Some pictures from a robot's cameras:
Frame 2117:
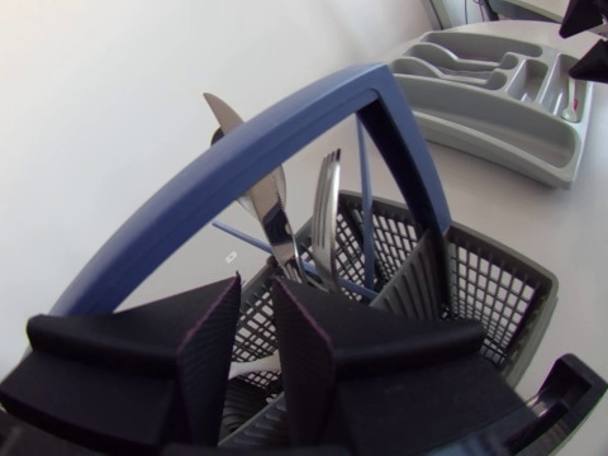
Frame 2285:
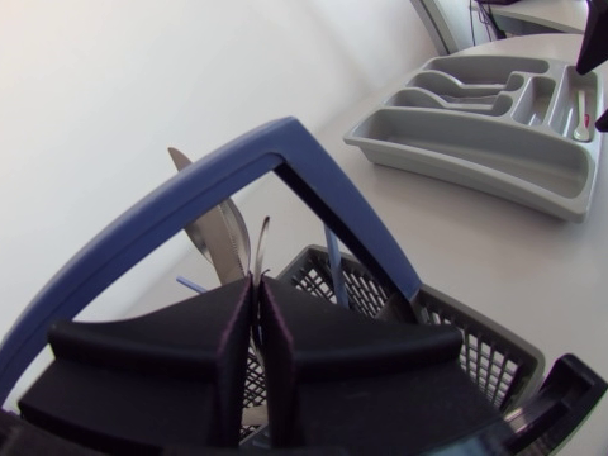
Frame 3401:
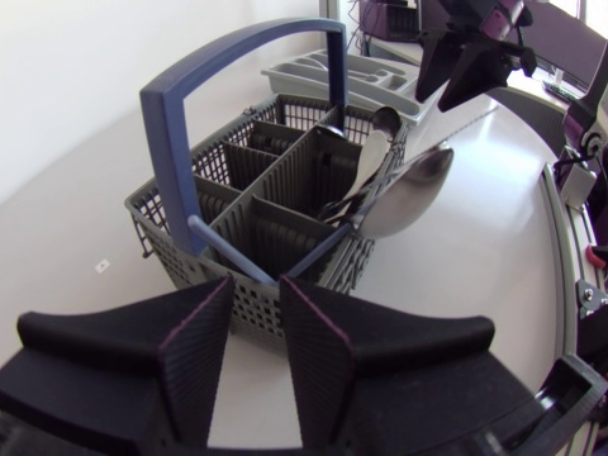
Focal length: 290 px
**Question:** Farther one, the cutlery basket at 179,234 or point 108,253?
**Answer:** Point 108,253

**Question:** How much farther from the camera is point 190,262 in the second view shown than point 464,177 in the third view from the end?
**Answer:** 0.271 m

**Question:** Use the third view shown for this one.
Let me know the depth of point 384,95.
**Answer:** 0.528 m

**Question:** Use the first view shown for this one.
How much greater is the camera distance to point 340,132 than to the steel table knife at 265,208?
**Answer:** 0.317 m

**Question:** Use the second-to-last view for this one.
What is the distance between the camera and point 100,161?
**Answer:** 0.476 m

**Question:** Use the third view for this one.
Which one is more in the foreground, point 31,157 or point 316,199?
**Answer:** Point 316,199

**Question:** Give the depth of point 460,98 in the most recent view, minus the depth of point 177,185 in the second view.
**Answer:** 0.166 m

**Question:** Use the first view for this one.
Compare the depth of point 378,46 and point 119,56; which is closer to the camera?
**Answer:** Point 119,56

